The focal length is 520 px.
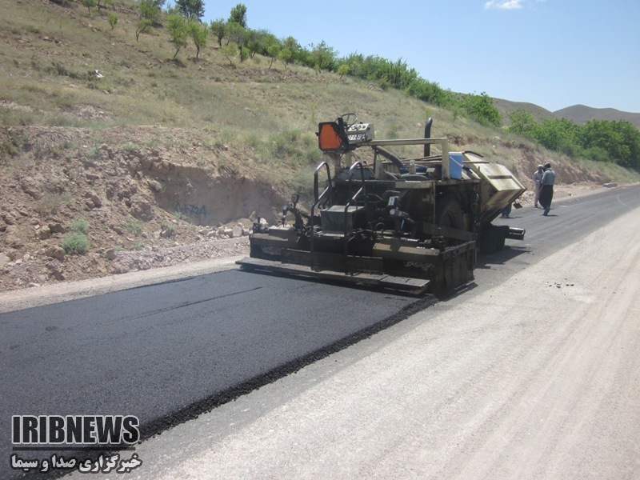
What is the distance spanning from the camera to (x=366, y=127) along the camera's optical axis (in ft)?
26.5

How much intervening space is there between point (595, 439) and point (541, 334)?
7.38 ft

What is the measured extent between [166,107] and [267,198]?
8699 mm

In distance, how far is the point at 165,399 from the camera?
12.7ft

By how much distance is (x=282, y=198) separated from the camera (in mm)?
14789

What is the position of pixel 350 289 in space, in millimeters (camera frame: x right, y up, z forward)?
(422, -674, 7188)

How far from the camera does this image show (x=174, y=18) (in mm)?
37469

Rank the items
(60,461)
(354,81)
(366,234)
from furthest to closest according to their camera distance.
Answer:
(354,81), (366,234), (60,461)

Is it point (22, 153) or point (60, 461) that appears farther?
point (22, 153)

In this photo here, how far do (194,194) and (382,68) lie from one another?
40423 millimetres

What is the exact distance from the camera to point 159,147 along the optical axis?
43.6ft

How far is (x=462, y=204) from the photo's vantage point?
368 inches

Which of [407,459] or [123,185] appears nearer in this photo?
[407,459]

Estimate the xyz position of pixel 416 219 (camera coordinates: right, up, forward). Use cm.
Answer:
(148, 31, 808)

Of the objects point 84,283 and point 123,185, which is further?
point 123,185

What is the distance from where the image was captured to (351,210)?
7.46m

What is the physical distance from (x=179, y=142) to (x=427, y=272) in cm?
922

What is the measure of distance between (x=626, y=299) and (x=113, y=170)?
10.3 metres

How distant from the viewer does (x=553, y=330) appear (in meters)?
5.91

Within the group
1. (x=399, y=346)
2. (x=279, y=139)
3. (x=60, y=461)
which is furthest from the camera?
(x=279, y=139)

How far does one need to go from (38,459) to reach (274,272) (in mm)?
4994

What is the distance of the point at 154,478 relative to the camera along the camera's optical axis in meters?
3.06

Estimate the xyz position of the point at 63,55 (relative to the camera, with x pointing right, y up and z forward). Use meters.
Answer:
(-12.48, 8.97, 25.55)
